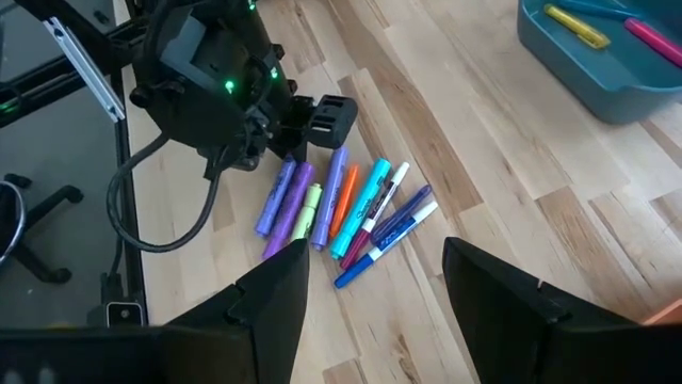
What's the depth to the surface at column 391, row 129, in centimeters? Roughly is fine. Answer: 42 centimeters
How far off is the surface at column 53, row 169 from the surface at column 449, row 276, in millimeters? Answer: 2295 millimeters
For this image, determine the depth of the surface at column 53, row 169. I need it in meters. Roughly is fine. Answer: 1.78 meters
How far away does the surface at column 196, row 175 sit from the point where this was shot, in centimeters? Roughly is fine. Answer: 46 centimeters
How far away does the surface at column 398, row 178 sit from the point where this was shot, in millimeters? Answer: 388 millimeters
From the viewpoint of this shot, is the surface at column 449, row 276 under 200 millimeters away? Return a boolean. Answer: true
